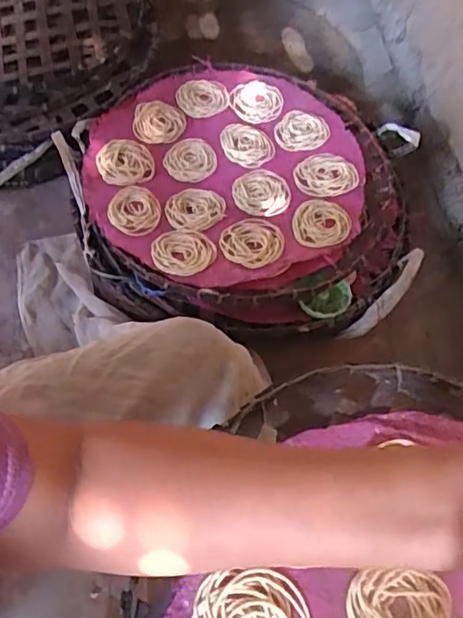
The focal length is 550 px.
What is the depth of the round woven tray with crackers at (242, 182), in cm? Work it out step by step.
Edge pixels: (77, 207), (405, 205)
Real size ≈ 42.5 cm
Size in the image = √((405 - 77)² + (207 - 205)²) = 328 px
Distance from the camera = focal length × real size / size in the image = 550 × 42.5 / 328 = 71.3 cm
